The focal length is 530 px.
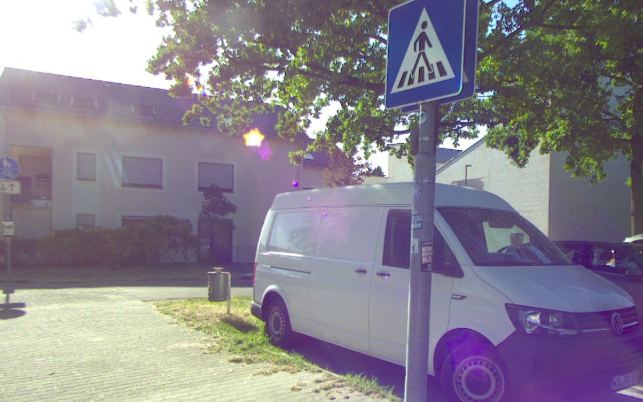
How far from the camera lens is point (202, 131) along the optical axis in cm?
2881

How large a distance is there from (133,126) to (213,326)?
21735 mm

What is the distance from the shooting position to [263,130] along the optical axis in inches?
1182

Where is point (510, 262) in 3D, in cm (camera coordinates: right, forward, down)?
(166, 452, 52)

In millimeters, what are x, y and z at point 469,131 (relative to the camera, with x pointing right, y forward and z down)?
(4886, 17377, -2201)

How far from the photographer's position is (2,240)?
81.6 ft

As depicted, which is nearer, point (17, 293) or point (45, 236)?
point (17, 293)

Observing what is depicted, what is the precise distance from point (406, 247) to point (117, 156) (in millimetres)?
24249

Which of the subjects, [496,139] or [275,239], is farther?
[496,139]

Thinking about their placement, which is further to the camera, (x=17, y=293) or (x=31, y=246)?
(x=31, y=246)

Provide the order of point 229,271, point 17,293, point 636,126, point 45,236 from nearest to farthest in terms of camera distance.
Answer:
point 229,271 → point 17,293 → point 636,126 → point 45,236

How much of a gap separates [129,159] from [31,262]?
6.66 metres

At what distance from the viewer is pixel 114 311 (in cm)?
931

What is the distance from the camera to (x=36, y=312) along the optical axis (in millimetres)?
9245

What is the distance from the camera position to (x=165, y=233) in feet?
80.6

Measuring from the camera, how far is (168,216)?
25.1m

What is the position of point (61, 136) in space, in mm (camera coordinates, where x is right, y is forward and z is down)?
(-12222, 26205, -2861)

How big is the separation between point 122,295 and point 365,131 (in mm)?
8733

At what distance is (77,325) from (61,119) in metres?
20.8

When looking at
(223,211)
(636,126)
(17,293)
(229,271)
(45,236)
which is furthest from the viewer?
(223,211)

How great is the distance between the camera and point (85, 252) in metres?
26.3

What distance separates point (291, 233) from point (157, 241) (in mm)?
18227

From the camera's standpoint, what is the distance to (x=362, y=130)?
16.7 m
